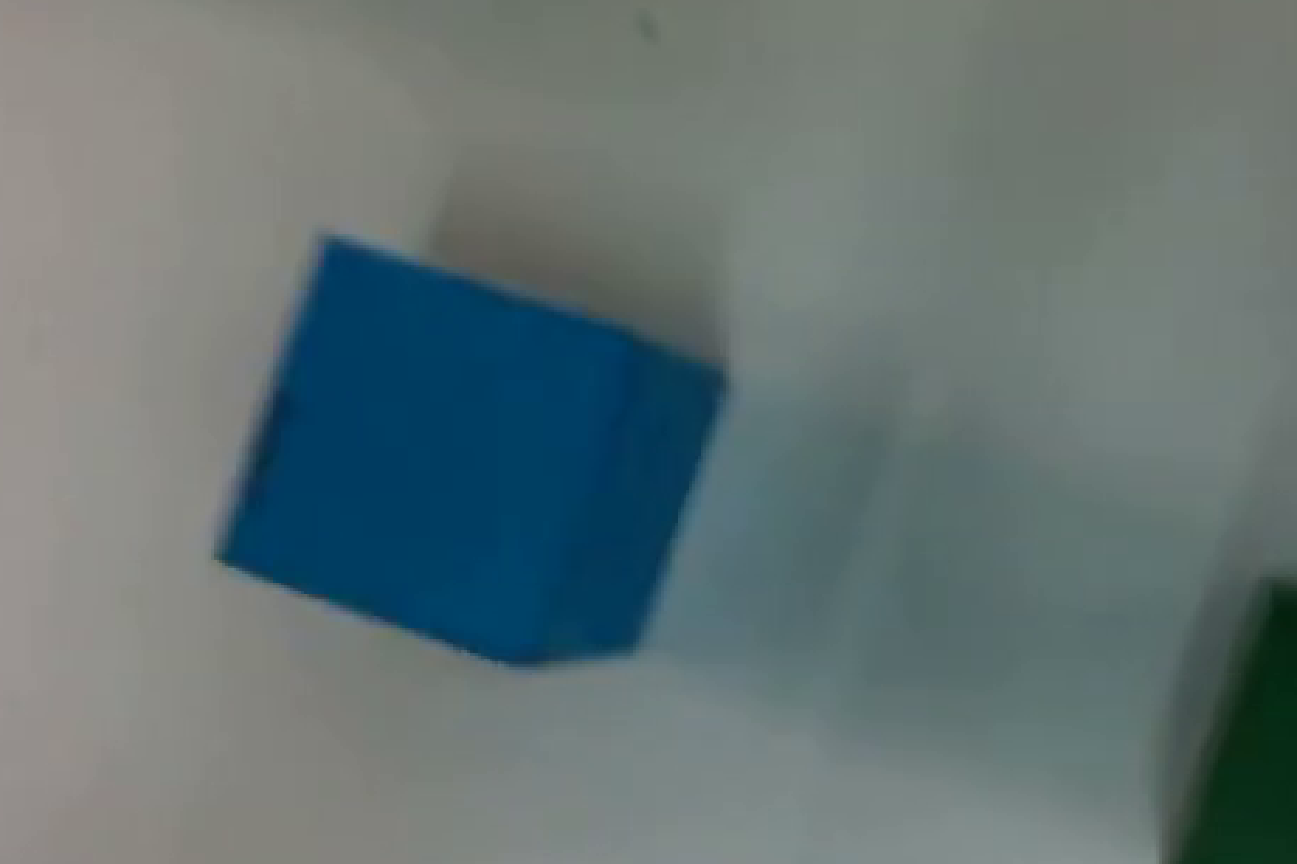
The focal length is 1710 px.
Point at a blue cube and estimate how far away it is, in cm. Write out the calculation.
Position in the image: (474, 460)
Endpoints: (271, 398), (674, 533)
Span in pixels = √((674 - 271)² + (533 - 398)²) = 425 px
Actual span ≈ 6.2 cm
Distance from the camera = focal length × actual span / span in pixels = 1710 × 6.2 / 425 = 24.9 cm
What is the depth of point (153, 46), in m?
0.299
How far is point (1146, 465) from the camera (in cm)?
26.0
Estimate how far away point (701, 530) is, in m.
0.274
